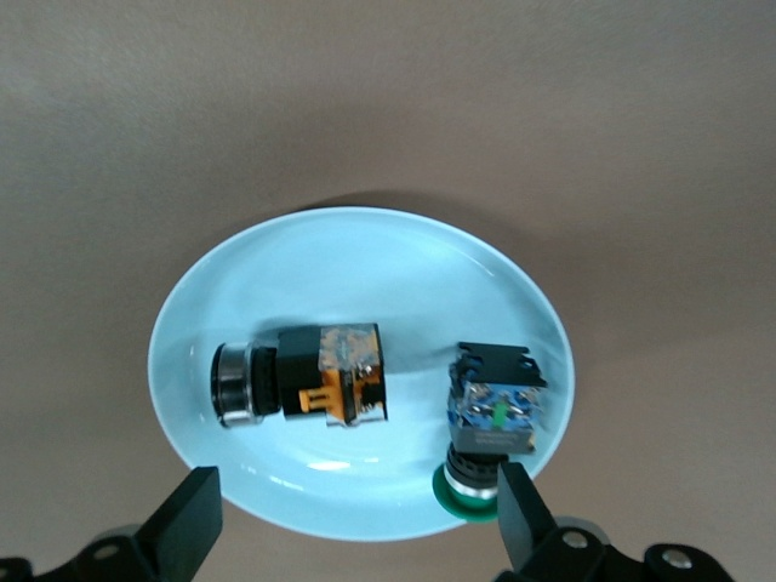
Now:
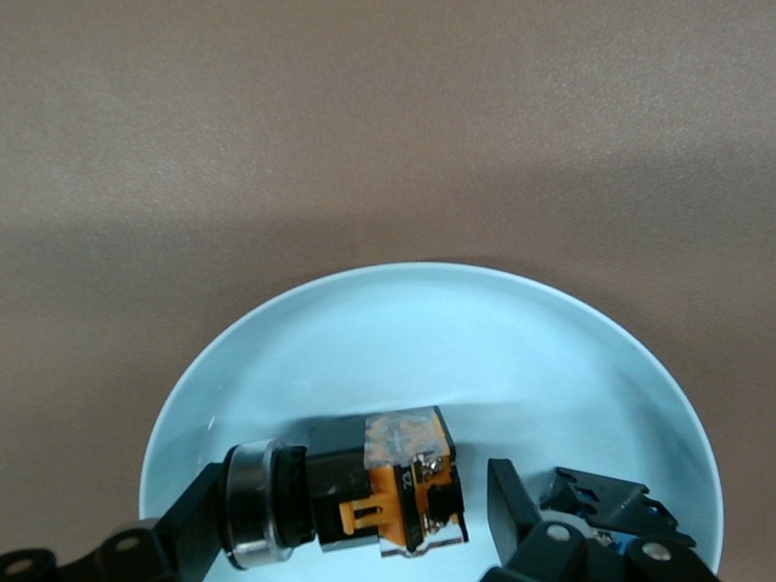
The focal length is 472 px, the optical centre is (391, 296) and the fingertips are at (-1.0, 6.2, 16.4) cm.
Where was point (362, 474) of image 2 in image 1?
[317, 373]
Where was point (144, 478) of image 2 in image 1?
[152, 375]
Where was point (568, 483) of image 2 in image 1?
[464, 352]
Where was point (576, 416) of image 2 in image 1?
[471, 306]
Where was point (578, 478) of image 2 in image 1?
[473, 348]
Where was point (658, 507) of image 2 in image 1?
[532, 362]
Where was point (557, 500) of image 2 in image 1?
[458, 365]
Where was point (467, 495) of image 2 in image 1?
[389, 382]
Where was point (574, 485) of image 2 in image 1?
[467, 354]
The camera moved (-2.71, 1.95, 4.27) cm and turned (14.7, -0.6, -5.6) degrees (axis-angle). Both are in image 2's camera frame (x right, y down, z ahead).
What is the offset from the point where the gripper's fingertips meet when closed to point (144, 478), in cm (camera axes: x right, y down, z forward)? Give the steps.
Match in image 1: (152, 375)
Lens distortion: small, but the point shifts too little to triangulate reliably
Depth by eye ≈ 14.5 cm
Right of the camera ≈ -7.7 cm
Down from the camera ≈ 5.7 cm
Offset = (right, down, depth) - fingertips = (-7.7, 5.7, 14.5) - (-1.0, 6.2, 16.4) = (-6.7, -0.5, -1.9) cm
Between the fingers? no
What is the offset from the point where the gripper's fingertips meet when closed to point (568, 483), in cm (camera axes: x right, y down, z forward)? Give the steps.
Match in image 1: (464, 352)
Lens distortion: small
Corrected for the turn = (464, 352) rotated by (-14.7, 0.6, 5.6) degrees = (462, 489)
Shift in x = 462 - 568 = -106 px
Pixels from centre = 462 - 391 = 71 px
Depth = (focal length × move right - pixels from centre × move ahead) / shift = (472 × (-2.71) - 71 × 4.27) / (-106) = (-1279.12 - 303.17) / (-106) = -1582.29 / (-106) = 14.9 cm
Right of the camera = (x - centre x) × depth / focal length = (568 - 391) × 14.9 / 472 = 5.6 cm
Down from the camera = (y - centre y) × depth / focal length = (483 - 296) × 14.9 / 472 = 5.9 cm
Offset = (right, down, depth) - fingertips = (5.6, 5.9, 14.9) - (-1.0, 6.2, 16.4) = (6.6, -0.3, -1.5) cm
Between the fingers? no
